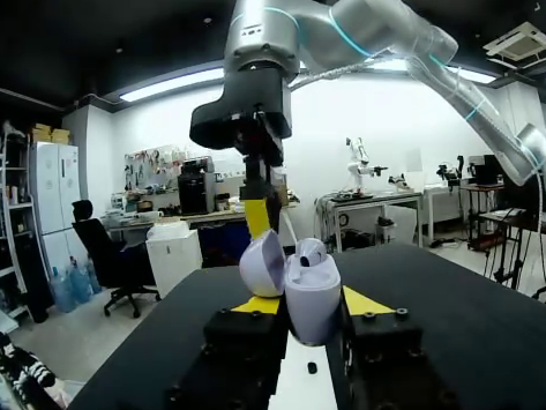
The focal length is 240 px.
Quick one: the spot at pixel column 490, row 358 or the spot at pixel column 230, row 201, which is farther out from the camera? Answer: The spot at pixel column 230, row 201.
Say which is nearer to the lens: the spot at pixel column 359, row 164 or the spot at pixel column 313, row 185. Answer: The spot at pixel column 359, row 164.
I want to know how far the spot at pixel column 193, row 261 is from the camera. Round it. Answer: 7 feet.
